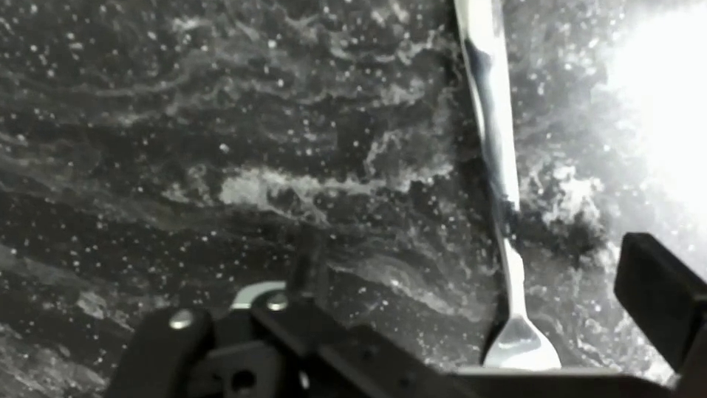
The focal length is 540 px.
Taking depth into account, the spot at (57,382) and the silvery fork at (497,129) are 6.1 inches apart.
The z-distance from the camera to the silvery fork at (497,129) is 5.9 inches.
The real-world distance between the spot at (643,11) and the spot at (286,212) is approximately 4.6 inches.
